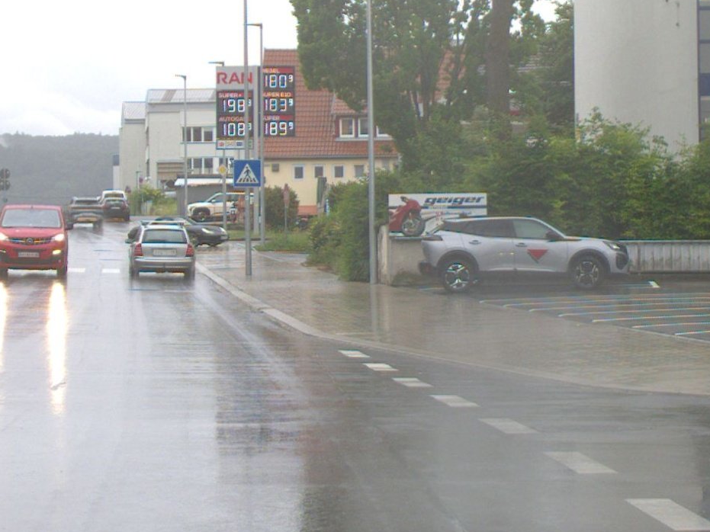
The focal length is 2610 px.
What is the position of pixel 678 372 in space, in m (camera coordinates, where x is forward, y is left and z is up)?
(25.86, -3.18, -1.04)

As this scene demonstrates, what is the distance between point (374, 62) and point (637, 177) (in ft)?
49.3

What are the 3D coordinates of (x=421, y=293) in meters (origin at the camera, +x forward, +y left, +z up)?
(58.47, -1.48, -0.60)

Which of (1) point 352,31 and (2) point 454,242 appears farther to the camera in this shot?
(1) point 352,31

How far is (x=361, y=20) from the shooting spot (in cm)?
7189

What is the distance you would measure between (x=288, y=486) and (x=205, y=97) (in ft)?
34.8

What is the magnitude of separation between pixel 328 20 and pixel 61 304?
10898 millimetres

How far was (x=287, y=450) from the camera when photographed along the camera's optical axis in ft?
230

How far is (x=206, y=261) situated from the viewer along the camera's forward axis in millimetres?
67698

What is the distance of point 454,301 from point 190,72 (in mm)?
14573

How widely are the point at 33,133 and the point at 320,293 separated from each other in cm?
1379

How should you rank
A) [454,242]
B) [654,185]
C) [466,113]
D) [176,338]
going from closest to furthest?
[454,242]
[654,185]
[176,338]
[466,113]

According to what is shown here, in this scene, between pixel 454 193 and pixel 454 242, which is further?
pixel 454 193

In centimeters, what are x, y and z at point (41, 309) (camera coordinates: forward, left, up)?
(6832, 823, -114)

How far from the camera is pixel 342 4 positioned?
71264 mm

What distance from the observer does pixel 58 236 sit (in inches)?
2697

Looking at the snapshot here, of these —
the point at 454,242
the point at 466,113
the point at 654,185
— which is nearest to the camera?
the point at 454,242

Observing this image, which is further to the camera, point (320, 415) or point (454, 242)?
point (320, 415)

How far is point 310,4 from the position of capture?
72476 millimetres

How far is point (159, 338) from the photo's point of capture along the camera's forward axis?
67.7 metres

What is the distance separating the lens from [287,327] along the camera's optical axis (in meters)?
70.2

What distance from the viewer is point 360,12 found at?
234 feet

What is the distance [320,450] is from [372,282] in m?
10.3
